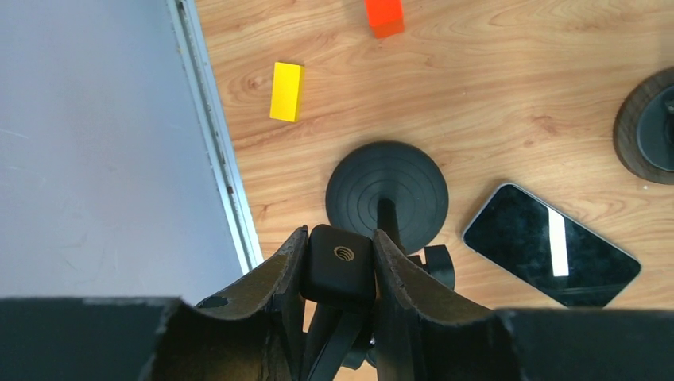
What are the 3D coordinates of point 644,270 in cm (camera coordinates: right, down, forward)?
(26.9, 6.9, 30.4)

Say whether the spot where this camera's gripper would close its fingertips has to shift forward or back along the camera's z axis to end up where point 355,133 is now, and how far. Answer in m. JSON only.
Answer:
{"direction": "forward", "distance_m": 0.172}

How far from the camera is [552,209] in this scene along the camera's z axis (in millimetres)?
299

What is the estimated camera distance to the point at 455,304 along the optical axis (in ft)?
0.240

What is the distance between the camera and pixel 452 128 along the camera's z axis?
0.305 metres

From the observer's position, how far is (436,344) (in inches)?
1.92

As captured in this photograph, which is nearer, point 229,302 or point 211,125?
point 229,302

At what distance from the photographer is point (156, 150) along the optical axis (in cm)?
31.4

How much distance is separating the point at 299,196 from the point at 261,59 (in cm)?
13.5

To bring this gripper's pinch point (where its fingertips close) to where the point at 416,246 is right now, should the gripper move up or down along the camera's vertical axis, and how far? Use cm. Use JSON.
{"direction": "down", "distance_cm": 3.2}

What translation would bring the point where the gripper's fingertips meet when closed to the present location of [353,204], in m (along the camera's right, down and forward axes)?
(0.011, -0.008, 0.170)

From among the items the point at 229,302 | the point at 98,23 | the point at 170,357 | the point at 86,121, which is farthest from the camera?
the point at 98,23

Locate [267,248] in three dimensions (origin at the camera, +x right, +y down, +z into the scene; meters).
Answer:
(-0.081, 0.058, 0.368)

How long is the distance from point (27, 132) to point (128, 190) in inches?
3.10

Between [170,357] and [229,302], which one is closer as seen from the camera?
[170,357]

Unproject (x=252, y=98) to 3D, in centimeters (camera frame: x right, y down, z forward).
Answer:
(-8.8, -9.2, 33.1)

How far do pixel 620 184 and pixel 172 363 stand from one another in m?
0.363

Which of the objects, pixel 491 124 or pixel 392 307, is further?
pixel 491 124

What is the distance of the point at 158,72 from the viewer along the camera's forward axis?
327 millimetres

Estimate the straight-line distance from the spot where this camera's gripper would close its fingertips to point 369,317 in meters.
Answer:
0.044

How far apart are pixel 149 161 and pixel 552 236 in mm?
365

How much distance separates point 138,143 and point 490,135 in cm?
30.5

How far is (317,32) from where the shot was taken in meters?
0.306

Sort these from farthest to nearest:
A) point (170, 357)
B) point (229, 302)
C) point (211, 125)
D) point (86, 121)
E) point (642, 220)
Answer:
point (211, 125) > point (642, 220) > point (86, 121) > point (229, 302) > point (170, 357)

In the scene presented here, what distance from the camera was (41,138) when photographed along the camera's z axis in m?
0.218

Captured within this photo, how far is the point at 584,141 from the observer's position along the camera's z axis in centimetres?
28.8

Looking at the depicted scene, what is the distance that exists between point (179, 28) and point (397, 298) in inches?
14.87
